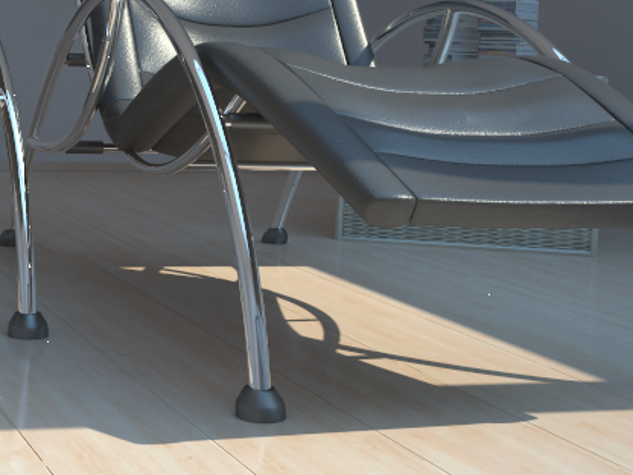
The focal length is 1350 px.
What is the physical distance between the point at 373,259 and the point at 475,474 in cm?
187

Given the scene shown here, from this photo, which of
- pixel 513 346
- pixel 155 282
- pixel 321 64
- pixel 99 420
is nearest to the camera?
pixel 99 420

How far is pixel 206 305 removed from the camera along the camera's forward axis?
9.36ft

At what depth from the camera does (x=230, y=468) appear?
1.75 meters

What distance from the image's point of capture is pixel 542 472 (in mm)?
1828

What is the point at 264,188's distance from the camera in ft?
17.9

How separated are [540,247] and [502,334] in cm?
126

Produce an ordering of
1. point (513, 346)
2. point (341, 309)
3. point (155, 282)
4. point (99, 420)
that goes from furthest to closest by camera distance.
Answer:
point (155, 282)
point (341, 309)
point (513, 346)
point (99, 420)

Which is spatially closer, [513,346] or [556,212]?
[556,212]

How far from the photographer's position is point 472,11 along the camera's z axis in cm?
287

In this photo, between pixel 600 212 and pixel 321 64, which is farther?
pixel 321 64

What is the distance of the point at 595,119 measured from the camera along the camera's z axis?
228cm

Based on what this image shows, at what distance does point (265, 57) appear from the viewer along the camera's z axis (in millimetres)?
2206

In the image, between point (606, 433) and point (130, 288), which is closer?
point (606, 433)

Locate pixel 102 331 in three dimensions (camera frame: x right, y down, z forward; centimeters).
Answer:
(-40, 18, 253)

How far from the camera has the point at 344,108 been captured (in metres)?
2.09

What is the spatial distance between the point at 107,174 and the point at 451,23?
2998 mm

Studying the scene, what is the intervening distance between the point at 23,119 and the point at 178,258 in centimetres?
240

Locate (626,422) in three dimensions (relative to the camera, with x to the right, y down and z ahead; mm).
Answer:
(462, 275, 2115)

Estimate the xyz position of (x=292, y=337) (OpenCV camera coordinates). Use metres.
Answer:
(-0.05, 0.19, 2.58)

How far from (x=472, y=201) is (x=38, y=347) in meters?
0.87

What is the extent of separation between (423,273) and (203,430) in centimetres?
161

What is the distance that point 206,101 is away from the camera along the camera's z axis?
2.17m
